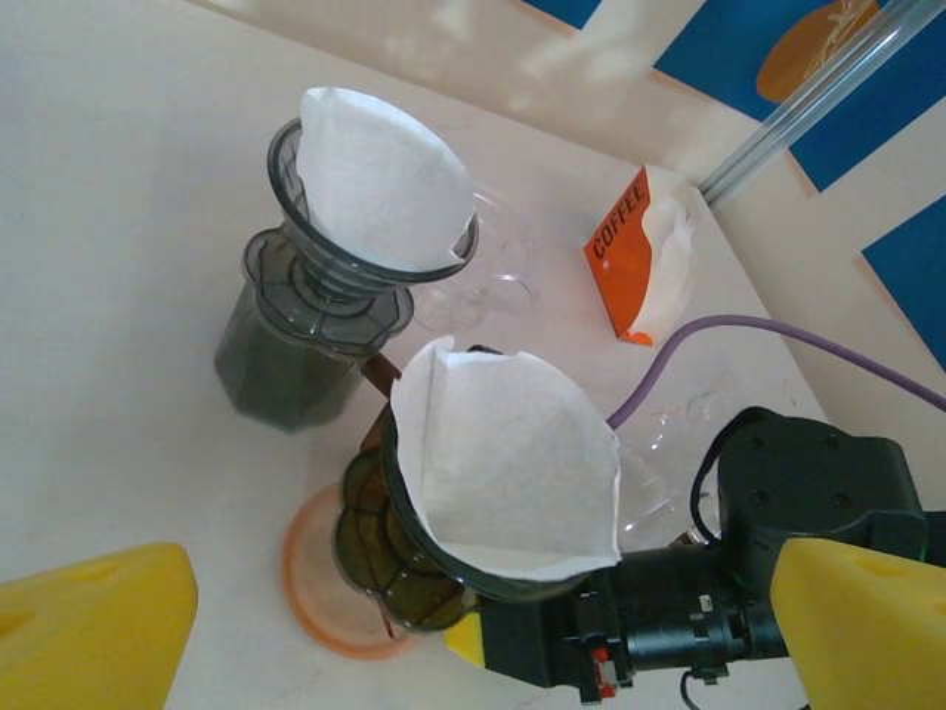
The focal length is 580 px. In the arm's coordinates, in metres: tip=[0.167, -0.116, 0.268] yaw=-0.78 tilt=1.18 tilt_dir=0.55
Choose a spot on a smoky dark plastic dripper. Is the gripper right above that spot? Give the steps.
Smoky dark plastic dripper: pixel (389, 479)
Going straight down, the gripper lands: below the image
Offset right in the image ≈ 0.017 m
Offset up in the image ≈ 0.059 m
Image right, in the arm's axes = (cos(yaw), sin(yaw)) = (cos(-0.78), sin(-0.78)) = (0.711, -0.703)
Image up, in the arm's axes = (-sin(yaw), cos(yaw)) = (0.703, 0.711)
Move = offset right · image right + offset up · image up = 0.017 · (0.711, -0.703) + 0.059 · (0.703, 0.711) = (0.054, 0.030) m
Target = tip + move = (0.167, -0.116) + (0.054, 0.030) = (0.221, -0.086) m
Length of the move = √(0.054² + 0.030²) = 0.062 m
Lined up (within 0.02 m)? 0.062 ≥ 0.02, so no
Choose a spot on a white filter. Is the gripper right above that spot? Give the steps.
White filter: pixel (377, 169)
Going straight down, the gripper lands: below the image
Offset right in the image ≈ -0.008 m
Offset up in the image ≈ 0.211 m
Image right, in the arm's axes = (cos(yaw), sin(yaw)) = (cos(-0.78), sin(-0.78)) = (0.711, -0.703)
Image up, in the arm's axes = (-sin(yaw), cos(yaw)) = (0.703, 0.711)
Move = offset right · image right + offset up · image up = -0.008 · (0.711, -0.703) + 0.211 · (0.703, 0.711) = (0.143, 0.156) m
Target = tip + move = (0.167, -0.116) + (0.143, 0.156) = (0.310, 0.040) m
Length of the move = √(0.143² + 0.156²) = 0.212 m
Lined up (within 0.02 m)? 0.212 ≥ 0.02, so no
